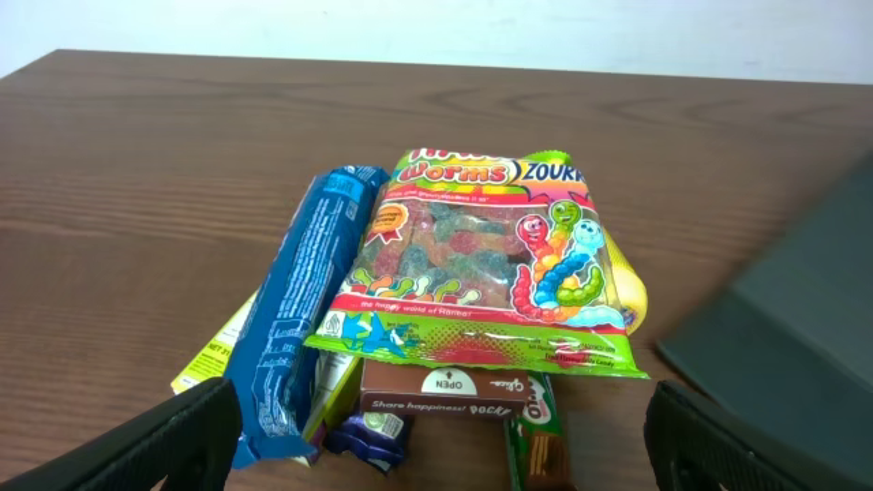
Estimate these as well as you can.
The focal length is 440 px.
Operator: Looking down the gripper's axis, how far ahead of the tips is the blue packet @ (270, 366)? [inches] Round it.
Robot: Roughly 3 in.
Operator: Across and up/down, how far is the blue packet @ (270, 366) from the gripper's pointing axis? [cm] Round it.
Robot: Left 7 cm, down 5 cm.
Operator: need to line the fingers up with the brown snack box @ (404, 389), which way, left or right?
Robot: Left.
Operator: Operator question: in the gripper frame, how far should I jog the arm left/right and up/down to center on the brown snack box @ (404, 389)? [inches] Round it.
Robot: Left 1 in, down 3 in.
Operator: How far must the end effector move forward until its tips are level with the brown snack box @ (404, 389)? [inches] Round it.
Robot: Roughly 3 in.
